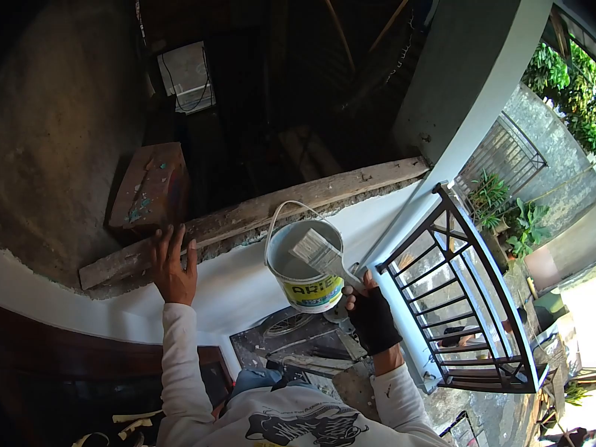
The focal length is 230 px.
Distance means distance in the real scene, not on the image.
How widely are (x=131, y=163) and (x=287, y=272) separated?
0.740m

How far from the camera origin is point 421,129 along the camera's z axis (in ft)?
2.012

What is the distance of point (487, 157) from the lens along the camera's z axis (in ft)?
8.873

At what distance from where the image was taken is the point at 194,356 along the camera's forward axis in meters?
0.380

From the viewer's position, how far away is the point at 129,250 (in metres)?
0.427

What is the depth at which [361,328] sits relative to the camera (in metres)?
0.444

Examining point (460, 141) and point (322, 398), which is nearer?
point (322, 398)

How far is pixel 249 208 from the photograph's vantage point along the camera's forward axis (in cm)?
50.1

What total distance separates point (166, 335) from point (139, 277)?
211 millimetres

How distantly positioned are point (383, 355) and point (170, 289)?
0.455m

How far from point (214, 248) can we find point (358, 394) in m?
0.499

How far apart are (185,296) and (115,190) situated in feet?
2.166

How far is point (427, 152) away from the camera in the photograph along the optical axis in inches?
24.66

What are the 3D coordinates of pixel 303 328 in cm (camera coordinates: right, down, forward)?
(4.5, 99.7, 203.4)

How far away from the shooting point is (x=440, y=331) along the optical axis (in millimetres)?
2012

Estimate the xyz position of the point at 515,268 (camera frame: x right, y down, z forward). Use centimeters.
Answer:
(363.8, 69.5, 247.0)

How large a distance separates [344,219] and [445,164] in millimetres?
408

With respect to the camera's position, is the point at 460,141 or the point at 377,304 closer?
the point at 377,304

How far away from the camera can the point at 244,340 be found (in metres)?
1.982

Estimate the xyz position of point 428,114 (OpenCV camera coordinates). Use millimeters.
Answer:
(393, -342, 561)
